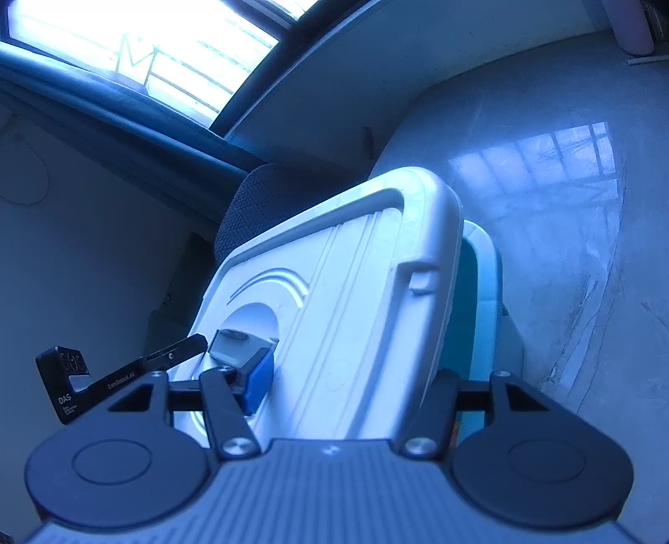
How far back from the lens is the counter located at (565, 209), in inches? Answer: 10.9 in
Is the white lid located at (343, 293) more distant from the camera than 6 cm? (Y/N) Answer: Y
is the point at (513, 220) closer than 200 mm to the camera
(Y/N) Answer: N
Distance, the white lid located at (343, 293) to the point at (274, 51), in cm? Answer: 90.8 cm
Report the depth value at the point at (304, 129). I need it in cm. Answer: 87.6 cm
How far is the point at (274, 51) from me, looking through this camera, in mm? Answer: 727 mm
